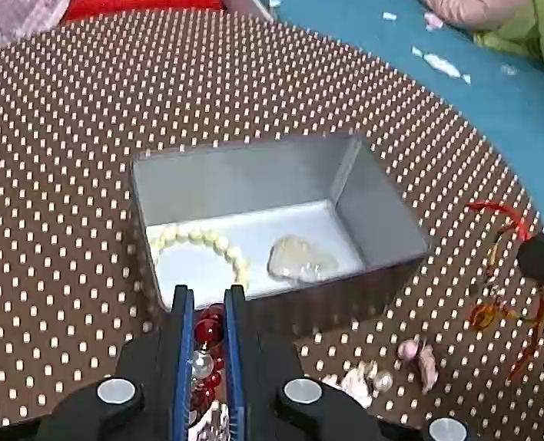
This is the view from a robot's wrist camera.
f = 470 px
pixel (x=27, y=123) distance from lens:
33.0 centimeters
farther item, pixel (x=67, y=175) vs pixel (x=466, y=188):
pixel (x=466, y=188)
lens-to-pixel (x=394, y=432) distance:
7.8 centimeters
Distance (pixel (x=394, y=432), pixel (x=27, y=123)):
35.1 centimeters
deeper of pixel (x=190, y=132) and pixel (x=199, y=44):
pixel (x=199, y=44)
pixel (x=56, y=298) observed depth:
25.0 centimeters
